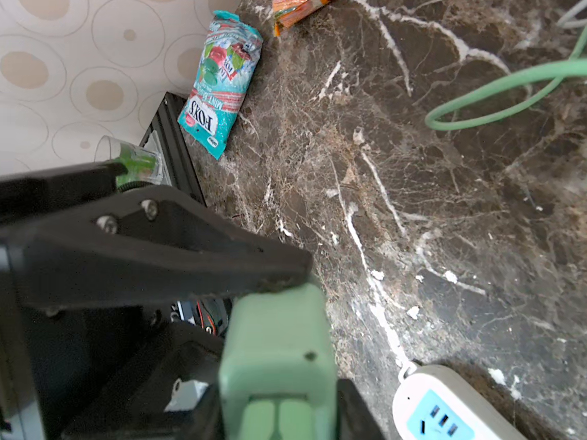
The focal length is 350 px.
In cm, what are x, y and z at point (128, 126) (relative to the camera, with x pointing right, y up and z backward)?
(-30.9, 16.4, -62.6)

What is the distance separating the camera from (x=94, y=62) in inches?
20.29

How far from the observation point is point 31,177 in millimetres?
107

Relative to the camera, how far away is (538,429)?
22.1cm

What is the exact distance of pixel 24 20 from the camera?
0.439 metres

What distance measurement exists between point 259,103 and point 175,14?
230mm

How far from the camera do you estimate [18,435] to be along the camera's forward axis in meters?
0.110

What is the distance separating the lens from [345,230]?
0.325m

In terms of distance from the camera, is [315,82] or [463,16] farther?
[315,82]

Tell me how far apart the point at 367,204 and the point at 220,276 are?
231 millimetres

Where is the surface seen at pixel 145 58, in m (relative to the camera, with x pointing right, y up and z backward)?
(-0.242, 0.249, -0.545)

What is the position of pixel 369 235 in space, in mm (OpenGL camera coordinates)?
(66, -12, -308)

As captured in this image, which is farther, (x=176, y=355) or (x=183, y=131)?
(x=183, y=131)

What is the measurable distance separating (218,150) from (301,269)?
386 millimetres

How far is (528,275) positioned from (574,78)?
118 mm

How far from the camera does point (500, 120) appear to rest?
0.800 feet

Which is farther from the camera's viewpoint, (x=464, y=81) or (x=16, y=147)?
(x=16, y=147)

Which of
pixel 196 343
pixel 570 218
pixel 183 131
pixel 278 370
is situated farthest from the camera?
pixel 183 131

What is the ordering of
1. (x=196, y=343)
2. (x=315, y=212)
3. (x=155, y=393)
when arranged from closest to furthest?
(x=155, y=393), (x=196, y=343), (x=315, y=212)

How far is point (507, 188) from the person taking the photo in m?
0.239

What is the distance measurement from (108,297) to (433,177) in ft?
0.799

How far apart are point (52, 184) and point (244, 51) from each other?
363 mm

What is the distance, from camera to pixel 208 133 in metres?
0.474
